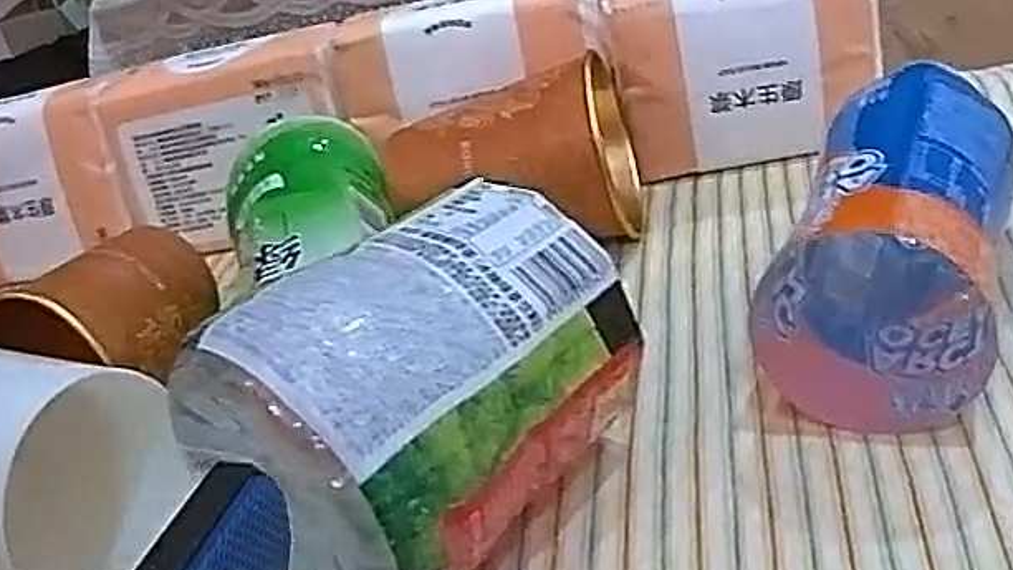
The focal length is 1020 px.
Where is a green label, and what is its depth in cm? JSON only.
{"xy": [412, 396], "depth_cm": 21.1}
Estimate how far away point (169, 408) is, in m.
0.232
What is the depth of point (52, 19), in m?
1.621
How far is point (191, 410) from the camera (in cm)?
22.6
